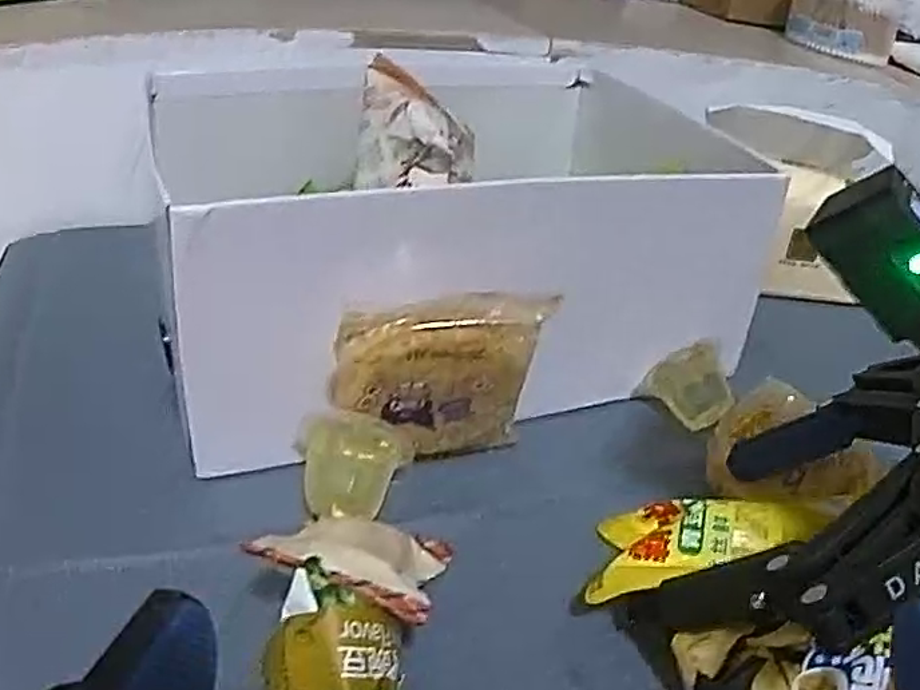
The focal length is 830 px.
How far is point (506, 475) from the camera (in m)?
0.353
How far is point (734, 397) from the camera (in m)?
0.431
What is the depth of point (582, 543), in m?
0.325
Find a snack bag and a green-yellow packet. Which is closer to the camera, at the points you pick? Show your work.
Snack bag: pixel (415, 130), depth ~ 38.1 cm
Green-yellow packet: pixel (328, 678), depth ~ 20.9 cm
Compare the depths: 20.9 < 38.1
Closer: green-yellow packet
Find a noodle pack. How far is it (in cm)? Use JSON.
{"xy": [441, 371], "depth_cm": 31.4}
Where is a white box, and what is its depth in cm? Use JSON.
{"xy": [468, 274], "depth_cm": 32.5}
